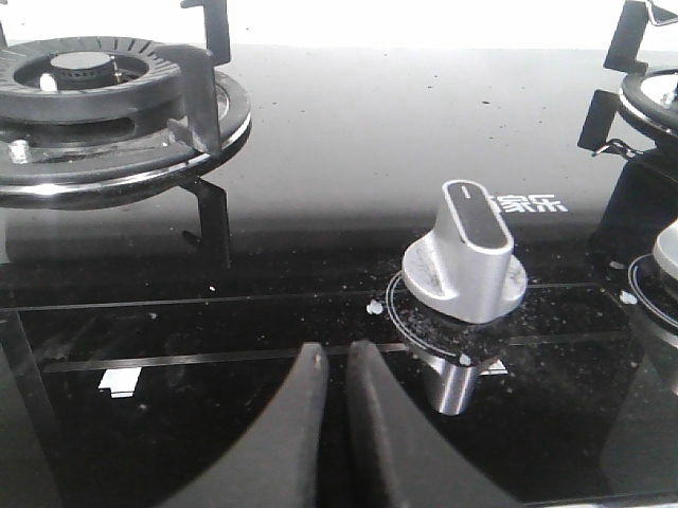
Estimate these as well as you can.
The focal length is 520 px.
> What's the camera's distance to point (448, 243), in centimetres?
16.9 centimetres.
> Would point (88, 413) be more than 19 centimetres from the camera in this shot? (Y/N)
N.
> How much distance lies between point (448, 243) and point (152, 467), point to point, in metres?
0.106 metres.
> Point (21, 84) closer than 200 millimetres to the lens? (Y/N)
N.
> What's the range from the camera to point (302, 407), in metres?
0.084 metres.
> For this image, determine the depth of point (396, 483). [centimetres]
6.6 centimetres.
